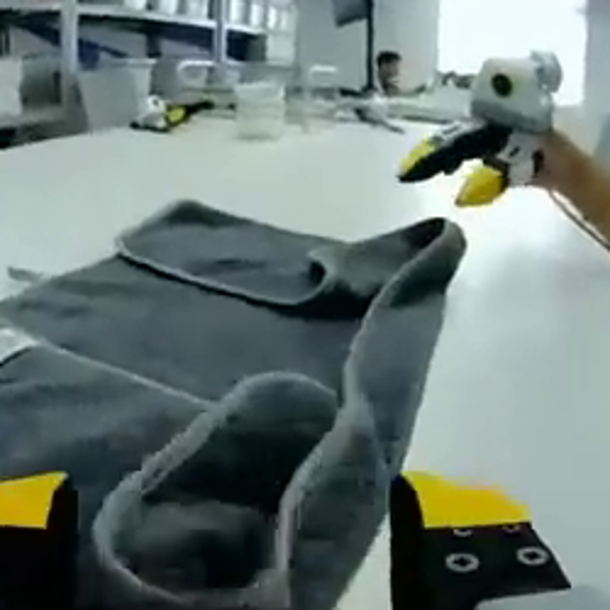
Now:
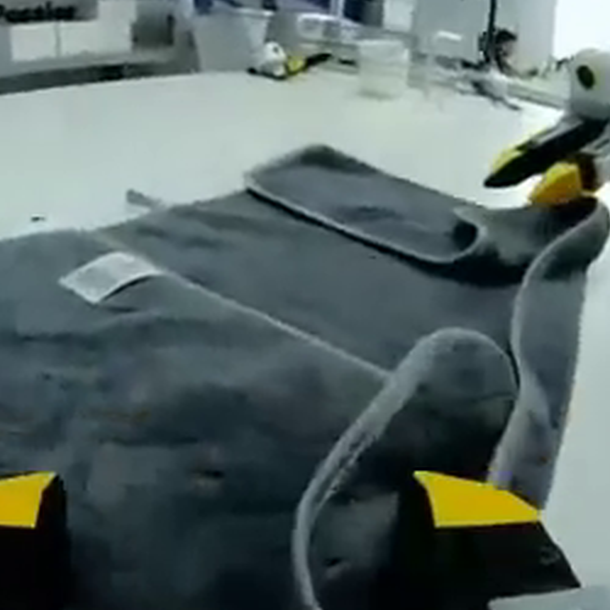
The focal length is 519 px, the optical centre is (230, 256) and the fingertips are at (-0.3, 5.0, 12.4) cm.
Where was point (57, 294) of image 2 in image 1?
out of view
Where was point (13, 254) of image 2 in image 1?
out of view
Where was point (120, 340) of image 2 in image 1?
[5, 406]
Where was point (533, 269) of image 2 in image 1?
[379, 299]
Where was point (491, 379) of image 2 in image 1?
[302, 407]
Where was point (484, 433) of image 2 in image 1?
[300, 448]
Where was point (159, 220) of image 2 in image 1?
[38, 294]
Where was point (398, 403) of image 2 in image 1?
[206, 434]
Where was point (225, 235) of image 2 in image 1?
[96, 301]
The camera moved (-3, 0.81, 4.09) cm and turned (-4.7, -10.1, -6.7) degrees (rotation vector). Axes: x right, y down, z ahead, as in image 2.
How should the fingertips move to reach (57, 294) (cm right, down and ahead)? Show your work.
Same point in image 1: out of view, so can't triangulate
Estimated depth ≈ 25.2 cm
Right of the camera ≈ -8.8 cm
Down from the camera ≈ 1.9 cm
Offset = (right, down, depth) - fingertips = (-8.8, 1.9, 25.2) - (-0.3, 5.0, 12.4) = (-8.5, -3.1, 12.8) cm
Between the fingers? no
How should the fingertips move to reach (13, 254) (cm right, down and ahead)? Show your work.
Same point in image 1: out of view, so can't triangulate
Estimated depth ≈ 28.3 cm
Right of the camera ≈ -12.6 cm
Down from the camera ≈ -0.1 cm
Offset = (right, down, depth) - fingertips = (-12.6, -0.1, 28.3) - (-0.3, 5.0, 12.4) = (-12.3, -5.1, 15.9) cm
Between the fingers? no
